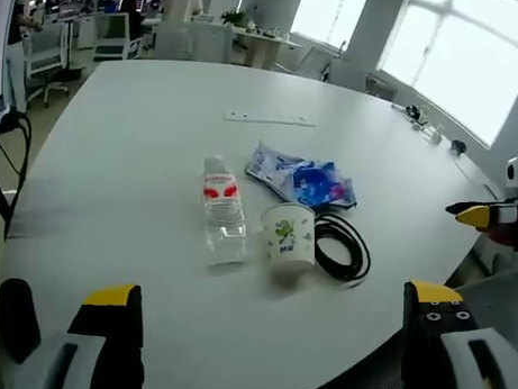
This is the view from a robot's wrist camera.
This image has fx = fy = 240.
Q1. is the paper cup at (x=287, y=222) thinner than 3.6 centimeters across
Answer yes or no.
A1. no

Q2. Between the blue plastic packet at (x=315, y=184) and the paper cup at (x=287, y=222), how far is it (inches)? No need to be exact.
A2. 6 inches

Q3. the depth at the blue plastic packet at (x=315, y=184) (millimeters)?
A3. 424 millimeters

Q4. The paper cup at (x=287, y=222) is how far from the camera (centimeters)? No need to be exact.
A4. 29 centimeters

